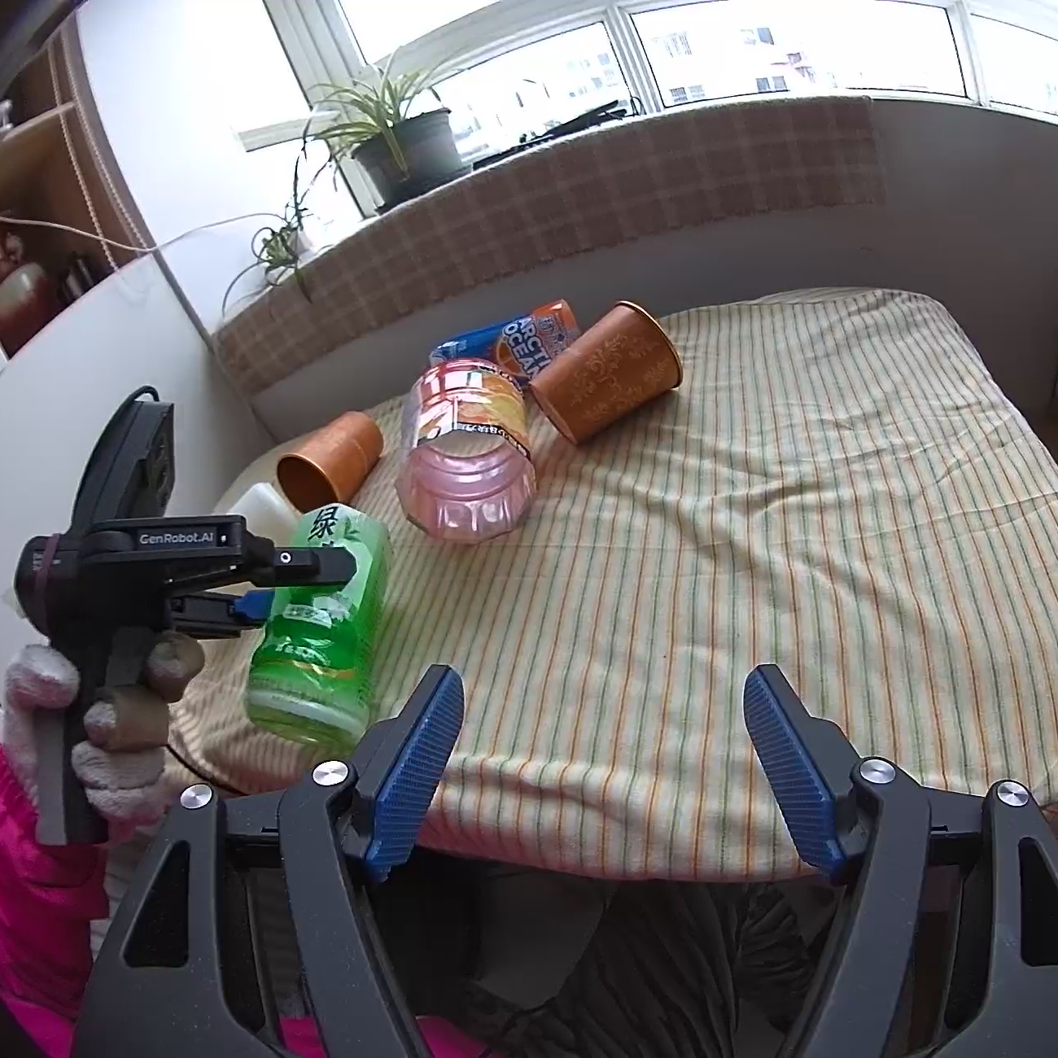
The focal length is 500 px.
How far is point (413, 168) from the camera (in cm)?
48.1
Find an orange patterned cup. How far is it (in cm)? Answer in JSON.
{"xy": [624, 361], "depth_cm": 29.5}
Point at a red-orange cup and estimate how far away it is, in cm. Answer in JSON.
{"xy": [330, 465], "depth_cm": 34.7}
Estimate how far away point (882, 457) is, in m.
0.236
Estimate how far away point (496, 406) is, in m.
0.270
